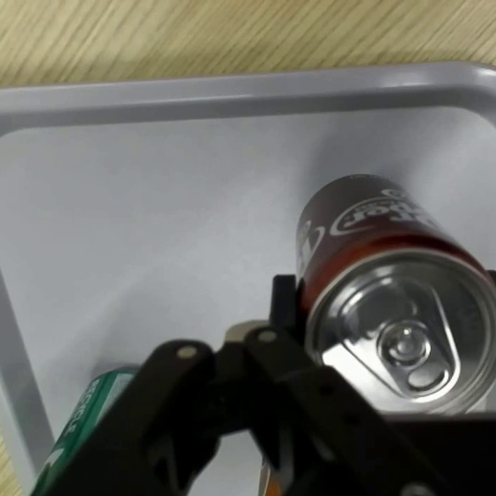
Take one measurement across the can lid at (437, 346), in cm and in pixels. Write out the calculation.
Actual span ≈ 5.1 cm
Edge pixels: (345, 271), (489, 389)
Span in pixels = √((489 - 345)² + (389 - 271)²) = 186 px
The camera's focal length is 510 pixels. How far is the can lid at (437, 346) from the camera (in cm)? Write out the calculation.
Distance = focal length × actual span / span in pixels = 510 × 5.1 / 186 = 14.0 cm
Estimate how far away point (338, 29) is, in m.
0.230
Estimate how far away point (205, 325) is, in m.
0.292
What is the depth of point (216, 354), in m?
0.125
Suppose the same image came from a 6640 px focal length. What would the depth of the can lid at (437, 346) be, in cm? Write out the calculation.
Distance = focal length × actual span / span in pixels = 6640 × 5.1 / 186 = 182.1 cm
